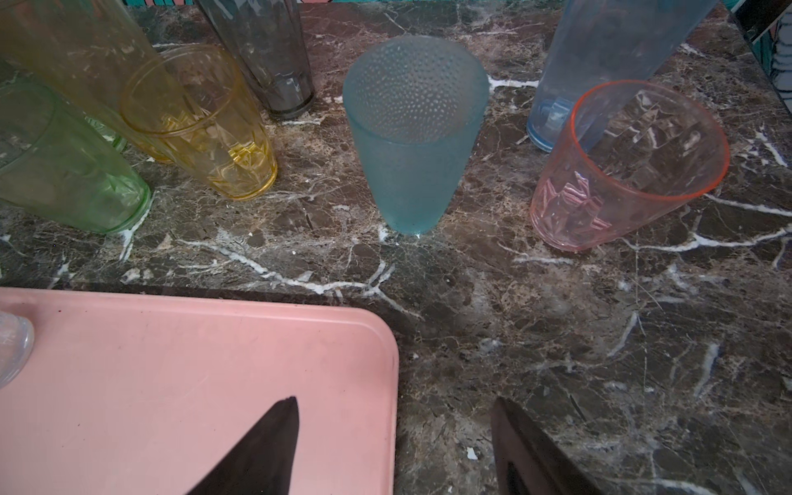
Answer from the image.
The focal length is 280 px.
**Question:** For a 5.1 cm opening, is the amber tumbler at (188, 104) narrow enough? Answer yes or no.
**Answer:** no

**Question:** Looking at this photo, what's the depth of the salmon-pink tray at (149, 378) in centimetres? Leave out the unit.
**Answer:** 21.2

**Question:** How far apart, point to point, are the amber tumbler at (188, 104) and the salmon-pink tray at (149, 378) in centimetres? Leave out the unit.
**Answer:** 20.9

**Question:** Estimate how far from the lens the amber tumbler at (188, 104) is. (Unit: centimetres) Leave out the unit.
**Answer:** 23.5

